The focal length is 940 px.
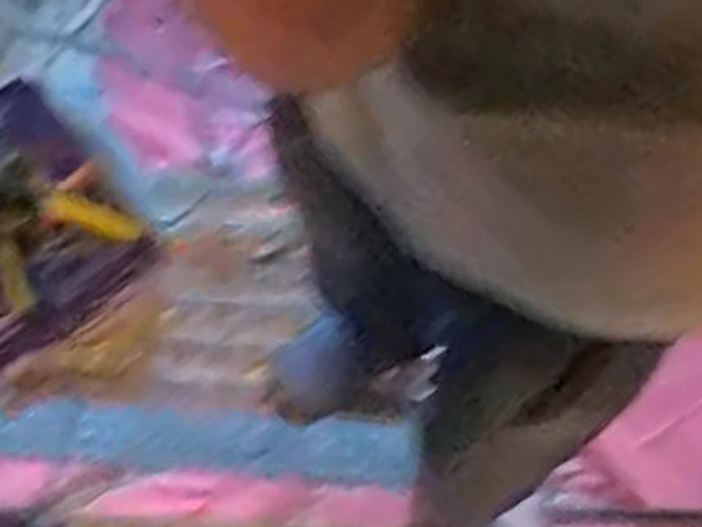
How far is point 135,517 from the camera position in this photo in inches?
55.01

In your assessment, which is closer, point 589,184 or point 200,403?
point 589,184

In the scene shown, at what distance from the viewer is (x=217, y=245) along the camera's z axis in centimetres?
150.1

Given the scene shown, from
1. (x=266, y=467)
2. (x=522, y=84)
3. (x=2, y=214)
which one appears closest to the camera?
(x=522, y=84)

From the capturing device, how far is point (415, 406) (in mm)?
1453

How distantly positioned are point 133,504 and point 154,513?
0.04 metres

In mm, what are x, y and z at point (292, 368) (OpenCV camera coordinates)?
(-90, 162, 1446)

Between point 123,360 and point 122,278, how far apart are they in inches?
16.92

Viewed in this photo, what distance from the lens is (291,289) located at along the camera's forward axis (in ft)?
4.96

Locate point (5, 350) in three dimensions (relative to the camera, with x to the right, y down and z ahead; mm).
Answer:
(-375, 94, 997)

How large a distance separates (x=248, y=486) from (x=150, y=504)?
153 millimetres

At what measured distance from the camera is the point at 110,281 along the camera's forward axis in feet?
3.41

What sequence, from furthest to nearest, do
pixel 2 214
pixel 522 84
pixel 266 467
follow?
1. pixel 266 467
2. pixel 2 214
3. pixel 522 84

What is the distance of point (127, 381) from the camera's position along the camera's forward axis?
1.44 metres

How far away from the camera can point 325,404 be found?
1.45 metres

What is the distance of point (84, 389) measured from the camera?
1415mm

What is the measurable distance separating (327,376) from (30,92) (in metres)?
0.62

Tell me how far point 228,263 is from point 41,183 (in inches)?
19.45

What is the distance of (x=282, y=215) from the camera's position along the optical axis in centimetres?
151.8

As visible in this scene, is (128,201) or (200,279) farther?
(200,279)

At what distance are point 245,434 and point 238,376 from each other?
92mm

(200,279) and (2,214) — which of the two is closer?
(2,214)

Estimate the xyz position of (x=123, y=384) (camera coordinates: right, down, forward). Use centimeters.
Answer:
(-35.3, 18.8, 143.3)
